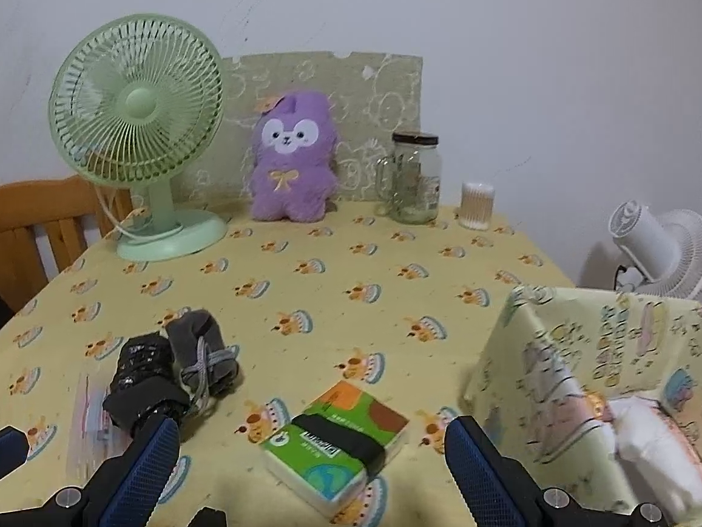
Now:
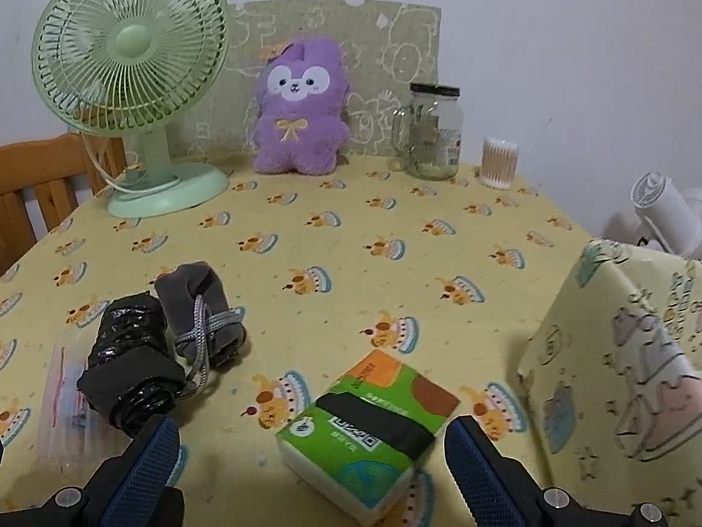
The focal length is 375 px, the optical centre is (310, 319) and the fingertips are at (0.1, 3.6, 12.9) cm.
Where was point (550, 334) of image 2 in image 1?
[486, 365]
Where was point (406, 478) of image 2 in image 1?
[360, 479]
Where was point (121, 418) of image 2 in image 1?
[138, 432]
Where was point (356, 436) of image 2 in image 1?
[320, 446]
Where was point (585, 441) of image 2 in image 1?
[507, 451]
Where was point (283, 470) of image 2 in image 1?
[265, 474]
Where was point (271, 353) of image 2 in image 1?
[259, 383]
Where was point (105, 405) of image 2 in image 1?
[127, 422]
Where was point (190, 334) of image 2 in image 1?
[193, 367]
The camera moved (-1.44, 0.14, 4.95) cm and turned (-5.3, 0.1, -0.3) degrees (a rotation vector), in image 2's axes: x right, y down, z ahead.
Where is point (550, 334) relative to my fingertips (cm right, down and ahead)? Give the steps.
Match in image 1: (486, 365)
Lens distortion: too large to triangulate
Depth ≈ 15.7 cm
Right of the camera ≈ 11.8 cm
Down from the camera ≈ 0.8 cm
Offset = (right, down, depth) − fingertips = (11.8, 0.8, 15.7) − (0.1, 3.6, 12.9) = (11.7, -2.8, 2.8) cm
Between the fingers? no
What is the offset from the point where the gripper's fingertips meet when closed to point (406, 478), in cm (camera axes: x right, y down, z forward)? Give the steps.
Match in image 1: (360, 479)
Lens distortion: too large to triangulate
Depth ≈ 14.0 cm
Right of the camera ≈ 3.9 cm
Down from the camera ≈ 6.5 cm
Offset = (right, down, depth) − fingertips = (3.9, 6.5, 14.0) − (0.1, 3.6, 12.9) = (3.8, 2.9, 1.1) cm
Between the fingers? no
